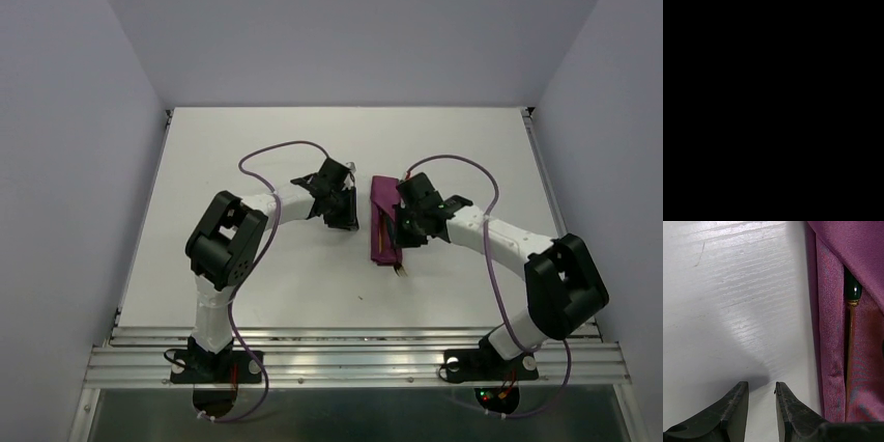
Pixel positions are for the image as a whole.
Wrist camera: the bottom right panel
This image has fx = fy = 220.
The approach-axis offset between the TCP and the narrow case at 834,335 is 2.5 centimetres.
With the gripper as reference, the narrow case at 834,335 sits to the right.
